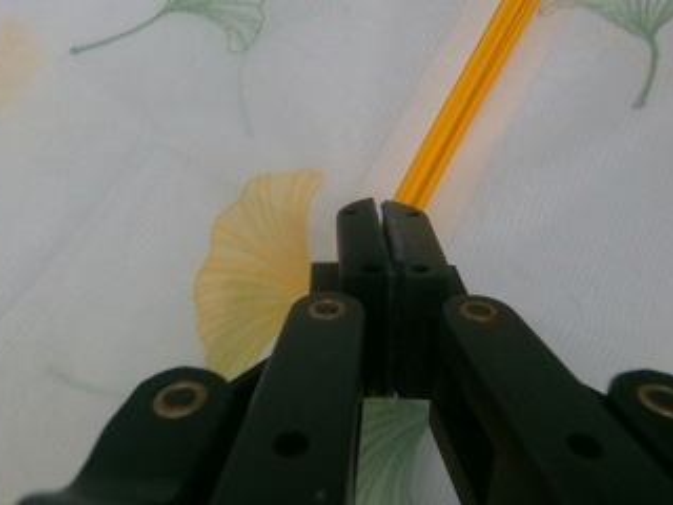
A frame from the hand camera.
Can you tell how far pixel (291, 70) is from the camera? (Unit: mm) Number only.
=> 120
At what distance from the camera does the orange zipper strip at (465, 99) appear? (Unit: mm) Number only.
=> 119
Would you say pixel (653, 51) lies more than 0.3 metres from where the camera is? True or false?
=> false
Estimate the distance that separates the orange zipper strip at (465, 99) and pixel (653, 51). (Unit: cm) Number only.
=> 5.7
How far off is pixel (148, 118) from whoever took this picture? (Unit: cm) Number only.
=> 11.7
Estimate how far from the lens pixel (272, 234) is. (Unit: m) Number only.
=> 0.104
